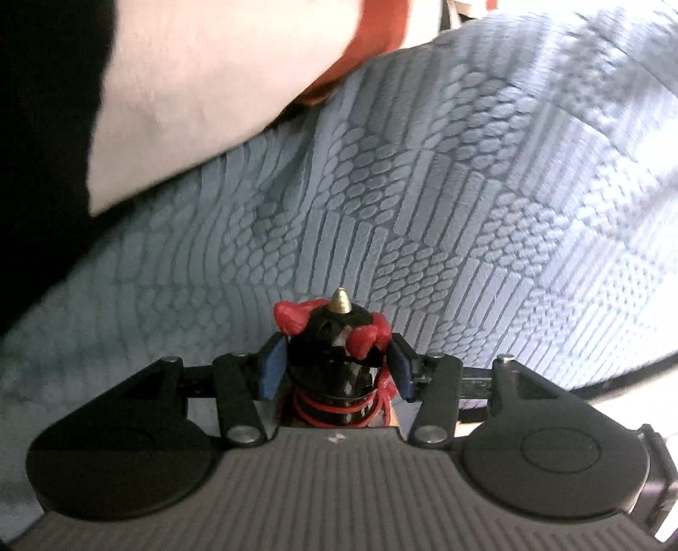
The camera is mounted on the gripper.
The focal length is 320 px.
In this image, the depth of the brass cone @ x=340, y=303 is roughly 6 inches.
The depth of the surface at x=598, y=285 is 8 inches.
The depth of the surface at x=501, y=27 is 5 inches.
Judging by eye, the surface at x=377, y=275 is 10 inches from the camera.
The surface at x=313, y=264 lies at roughly 9 inches from the camera.
Of the surface at x=301, y=281 and the surface at x=532, y=173, the camera is closer to the surface at x=532, y=173.
As the crow flies, the surface at x=313, y=264 to the brass cone @ x=340, y=303 is 4 inches.
Measured from the camera, the surface at x=522, y=45 is 5 inches away.
